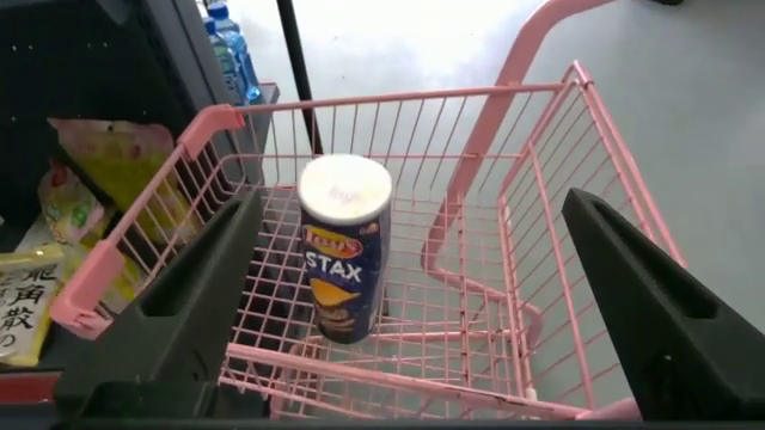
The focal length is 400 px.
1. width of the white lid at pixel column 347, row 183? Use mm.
Best guess: 57 millimeters.
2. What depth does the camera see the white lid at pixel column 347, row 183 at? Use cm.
The camera is 24.6 centimeters from the white lid at pixel column 347, row 183.
